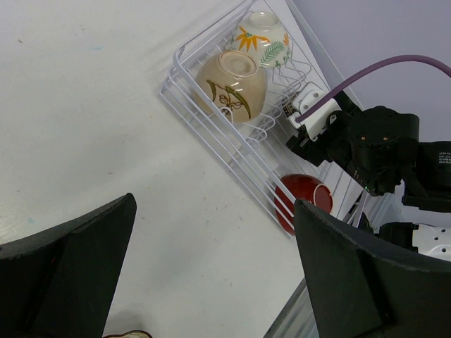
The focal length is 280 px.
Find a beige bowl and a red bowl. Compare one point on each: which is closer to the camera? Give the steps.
Beige bowl: pixel (230, 77), depth ~ 38.0 cm
Red bowl: pixel (304, 186), depth ~ 47.6 cm
Depths: 38.0 < 47.6
Answer: beige bowl
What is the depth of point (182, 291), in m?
0.39
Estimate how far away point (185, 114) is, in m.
0.45
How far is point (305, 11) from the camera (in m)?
0.71
